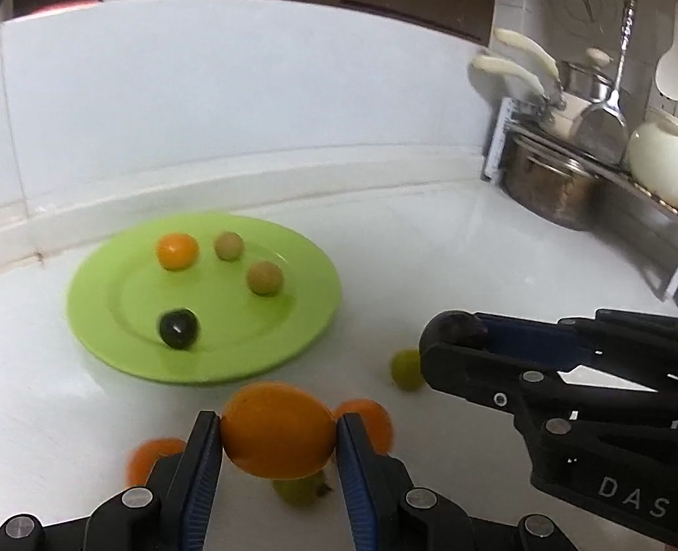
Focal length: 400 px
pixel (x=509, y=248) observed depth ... 49 centimeters
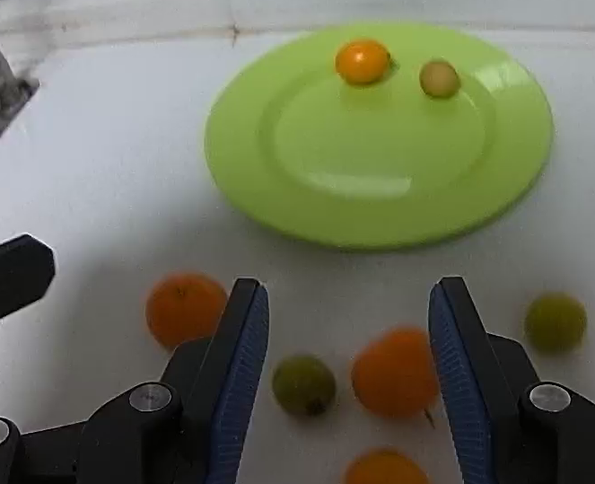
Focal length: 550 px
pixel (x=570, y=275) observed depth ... 26 centimeters
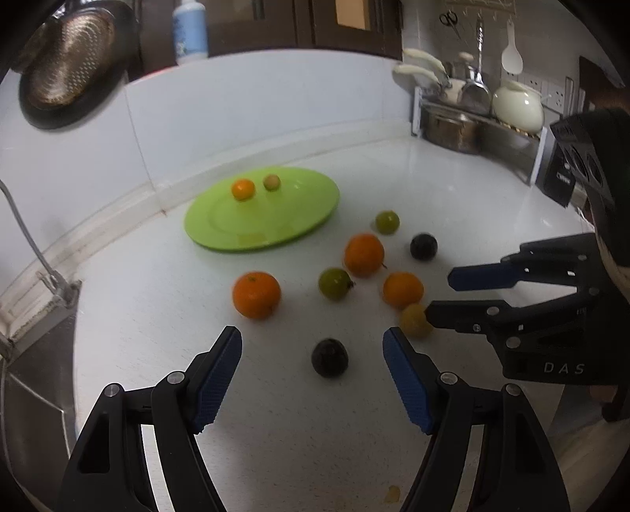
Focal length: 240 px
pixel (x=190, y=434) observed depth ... 5 centimeters
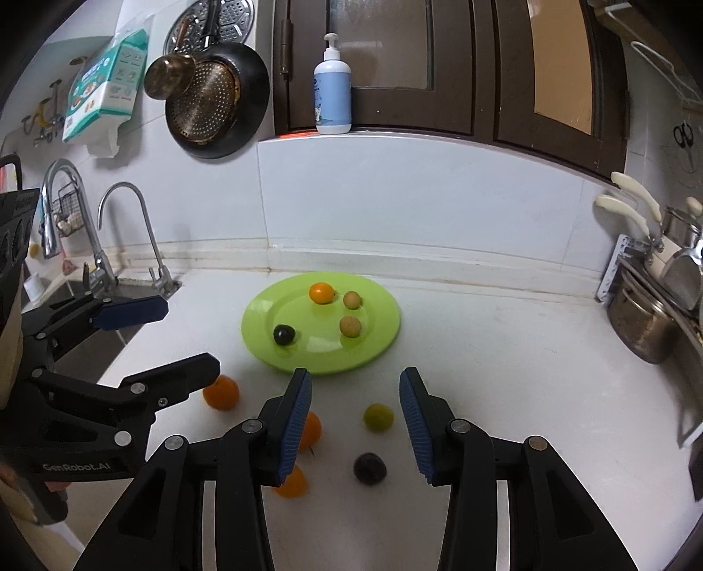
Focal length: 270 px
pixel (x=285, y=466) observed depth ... 7 centimeters
